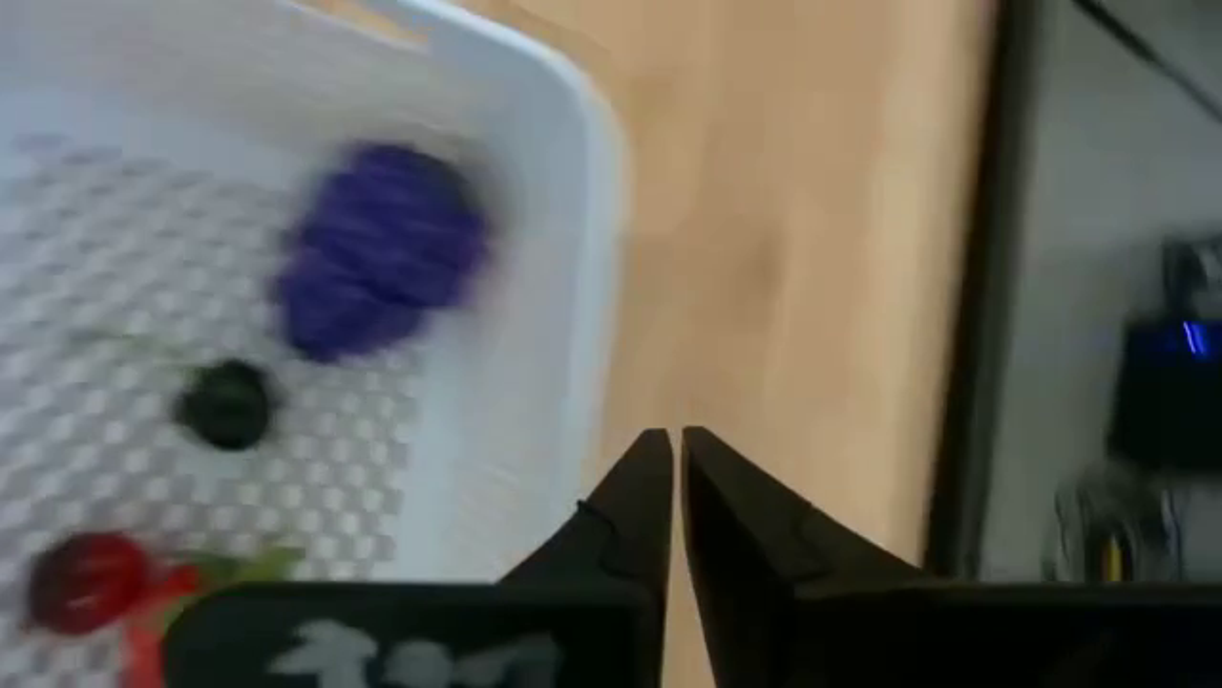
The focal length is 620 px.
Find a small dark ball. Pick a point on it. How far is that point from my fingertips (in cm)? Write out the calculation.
Where the fingertips would meet: pixel (674, 452), depth ≈ 10.9 cm
Small dark ball: pixel (226, 406), depth ≈ 16.8 cm
Forward = object depth - fingertip depth = 16.8 - 10.9 = 5.9 cm
Right of the fingertips ≈ -11.7 cm
Down from the fingertips ≈ -0.2 cm
Total distance = √(forward² + right² + down²) = √(5.9² + (-11.7)² + (-0.2)²) = 13.1 cm
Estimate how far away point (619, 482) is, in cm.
8.0
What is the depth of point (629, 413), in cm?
23.1
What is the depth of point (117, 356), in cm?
15.9
